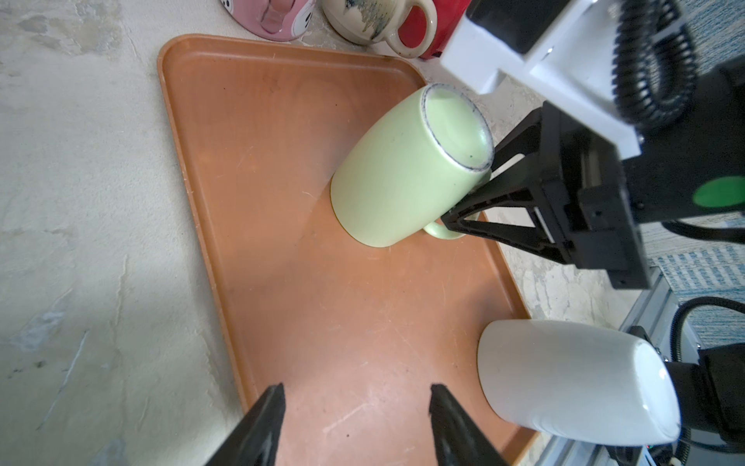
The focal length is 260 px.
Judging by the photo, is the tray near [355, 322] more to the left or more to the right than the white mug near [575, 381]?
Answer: left
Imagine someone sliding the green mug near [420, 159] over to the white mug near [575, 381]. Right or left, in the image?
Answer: right
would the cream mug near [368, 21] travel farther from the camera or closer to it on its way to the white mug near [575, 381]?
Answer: closer
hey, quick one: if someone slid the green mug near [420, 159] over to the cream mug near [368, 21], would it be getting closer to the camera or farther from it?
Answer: farther
